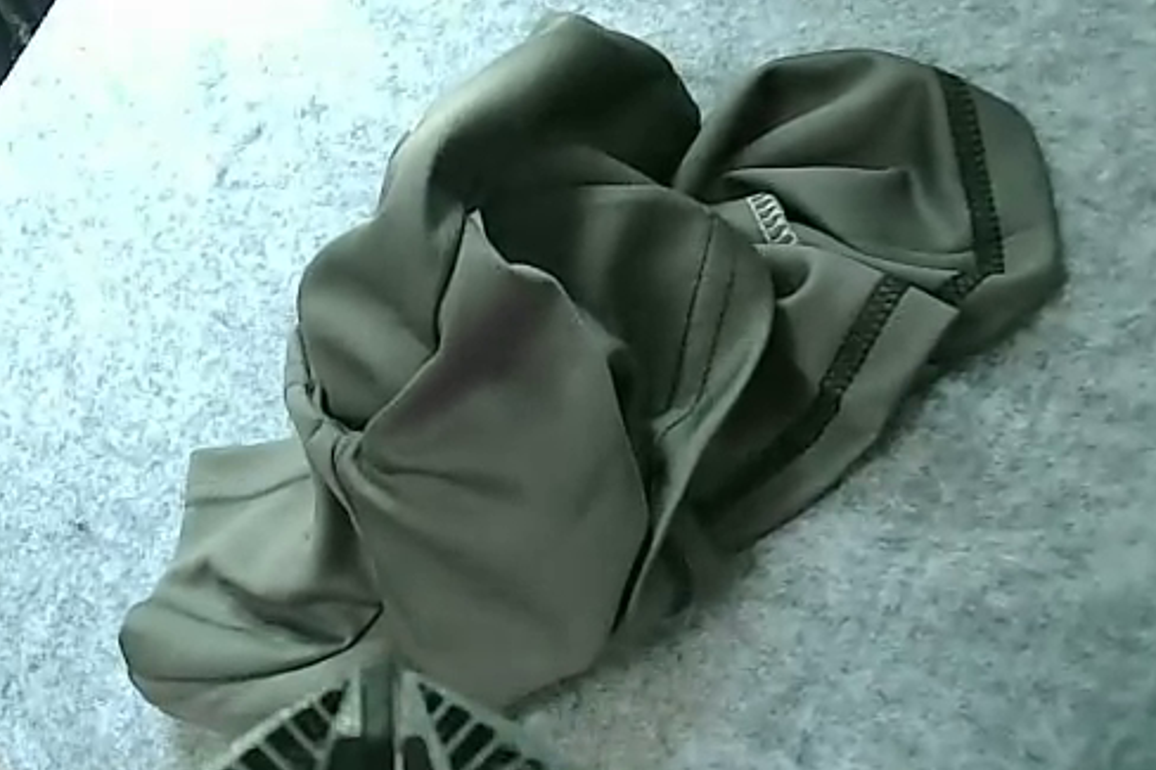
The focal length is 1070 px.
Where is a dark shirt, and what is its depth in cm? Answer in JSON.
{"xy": [527, 403], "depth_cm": 21.9}
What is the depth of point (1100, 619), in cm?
23.3
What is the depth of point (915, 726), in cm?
24.1
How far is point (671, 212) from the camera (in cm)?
24.1
